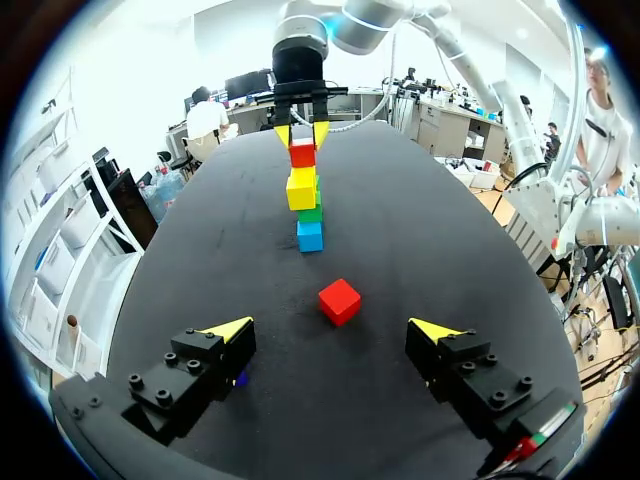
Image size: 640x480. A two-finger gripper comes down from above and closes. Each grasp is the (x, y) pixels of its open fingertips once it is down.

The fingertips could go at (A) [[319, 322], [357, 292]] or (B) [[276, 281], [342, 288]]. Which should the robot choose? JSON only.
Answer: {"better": "A", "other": "finger_hits_object"}

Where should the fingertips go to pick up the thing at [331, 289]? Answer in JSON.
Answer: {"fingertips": [[317, 296], [364, 316]]}

